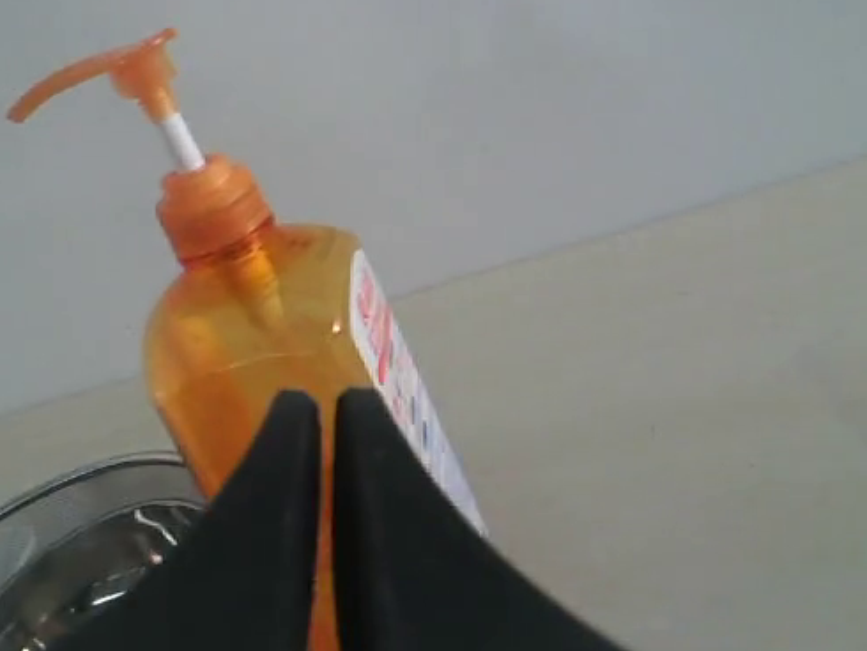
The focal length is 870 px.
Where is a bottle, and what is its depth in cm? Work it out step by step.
Location: (275, 306)
Edges: (151, 397), (377, 283)
Apparent span = sqrt((377 - 151)^2 + (397 - 283)^2) = 253 px
Real span ≈ 8.7 cm
Depth = focal length * real span / apparent span = 870 * 8.7 / 253 = 29.9 cm
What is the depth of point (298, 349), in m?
0.270
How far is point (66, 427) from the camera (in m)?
0.744
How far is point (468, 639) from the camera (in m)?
0.064
